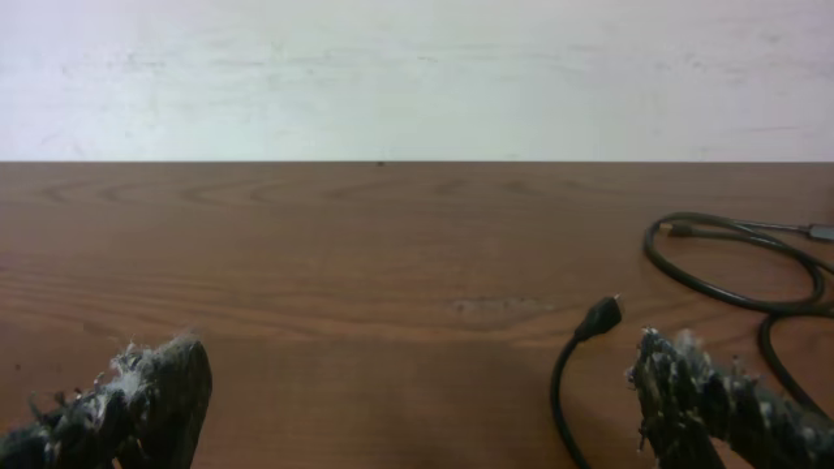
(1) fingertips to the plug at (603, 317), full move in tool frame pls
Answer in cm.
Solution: 14.7 right, 12.4 down and 19.9 forward
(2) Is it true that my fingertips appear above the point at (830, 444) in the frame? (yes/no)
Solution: Yes.
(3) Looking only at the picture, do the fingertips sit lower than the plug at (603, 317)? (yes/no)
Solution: Yes.
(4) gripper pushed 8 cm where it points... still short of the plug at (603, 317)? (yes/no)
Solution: Yes.
